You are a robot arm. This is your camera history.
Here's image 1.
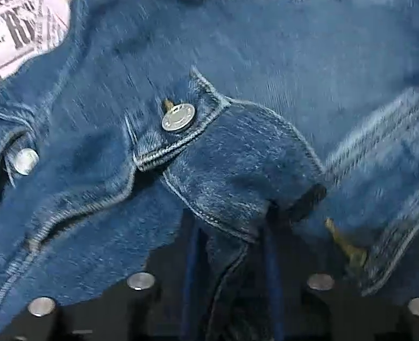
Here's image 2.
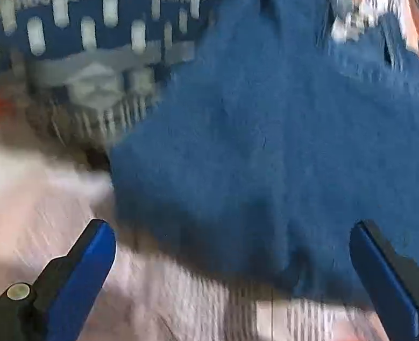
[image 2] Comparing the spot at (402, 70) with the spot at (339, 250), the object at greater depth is the spot at (402, 70).
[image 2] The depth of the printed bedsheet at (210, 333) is 16 cm.
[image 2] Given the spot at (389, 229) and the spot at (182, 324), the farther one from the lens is the spot at (389, 229).
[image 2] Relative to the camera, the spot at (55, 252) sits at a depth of 17 cm.
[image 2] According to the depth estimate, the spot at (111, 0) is 15 cm from the camera.
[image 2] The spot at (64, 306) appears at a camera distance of 7 cm.
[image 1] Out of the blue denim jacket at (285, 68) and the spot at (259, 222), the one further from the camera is the blue denim jacket at (285, 68).
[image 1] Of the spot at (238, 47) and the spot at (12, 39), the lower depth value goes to the spot at (238, 47).
